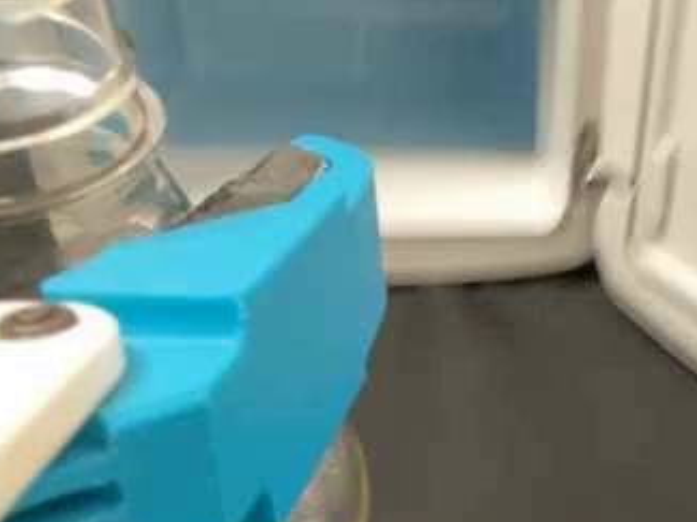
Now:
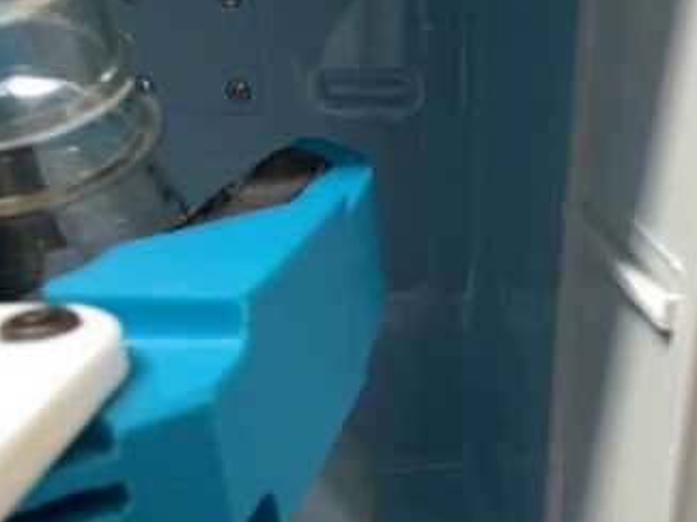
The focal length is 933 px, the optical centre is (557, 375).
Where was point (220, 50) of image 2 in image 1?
out of view
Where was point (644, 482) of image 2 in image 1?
out of view
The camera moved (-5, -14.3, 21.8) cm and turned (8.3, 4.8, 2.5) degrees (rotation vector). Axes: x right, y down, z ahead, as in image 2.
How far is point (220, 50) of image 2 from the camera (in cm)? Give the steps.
Match in image 1: out of view, so can't triangulate
Depth by eye ≈ 32.1 cm
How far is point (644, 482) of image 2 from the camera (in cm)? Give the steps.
Match in image 1: out of view, so can't triangulate
Depth by eye ≈ 19.4 cm
